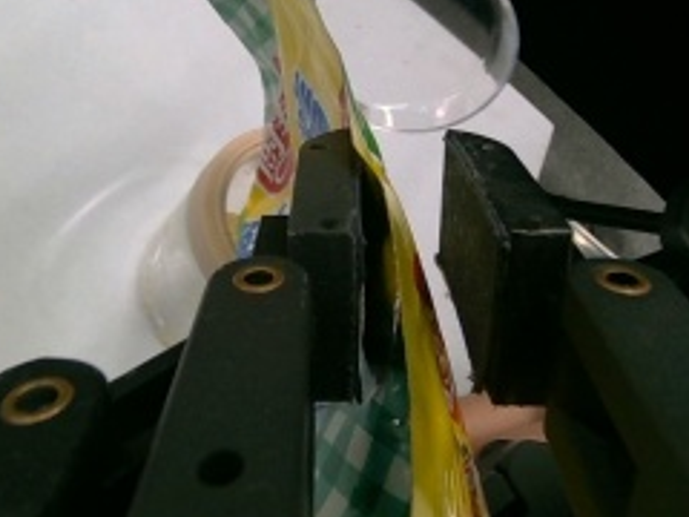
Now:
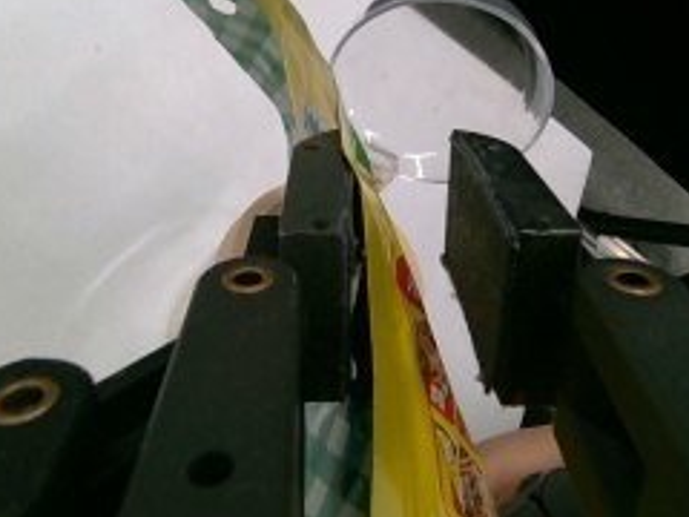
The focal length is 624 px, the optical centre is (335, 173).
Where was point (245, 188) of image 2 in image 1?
[216, 140]
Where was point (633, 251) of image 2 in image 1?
[591, 236]
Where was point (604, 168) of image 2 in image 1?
[564, 153]
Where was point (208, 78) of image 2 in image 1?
[181, 33]
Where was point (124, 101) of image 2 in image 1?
[97, 51]
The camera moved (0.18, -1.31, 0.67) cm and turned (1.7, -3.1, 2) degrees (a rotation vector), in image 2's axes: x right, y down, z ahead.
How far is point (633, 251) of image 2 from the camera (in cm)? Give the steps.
Match in image 1: (591, 236)
Lens distortion: small
Corrected for the turn = (591, 236) rotated by (-1.7, 3.1, -2) degrees = (635, 247)
Disparity in y = 247 - 251 = -4 px, too small to triangulate
Depth by eye ≈ 145.0 cm
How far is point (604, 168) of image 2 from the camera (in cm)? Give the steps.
Match in image 1: (564, 153)
Lens distortion: small
Corrected for the turn = (564, 153) rotated by (-1.7, 3.1, -2) degrees = (602, 163)
Disparity in y = 163 - 168 = -5 px, too small to triangulate
Depth by eye ≈ 154.9 cm
